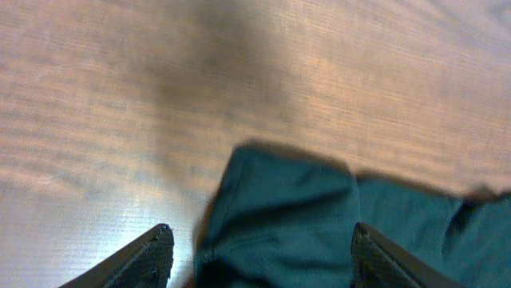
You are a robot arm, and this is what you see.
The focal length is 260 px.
**What's the lateral misalignment of the cloth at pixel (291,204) relative to the jaws, in centimetres? No need to be exact.**
right 3 centimeters

**how far till the fingertips are even with the cloth
(Unit: centimetres) No need to be exact.**
10 centimeters

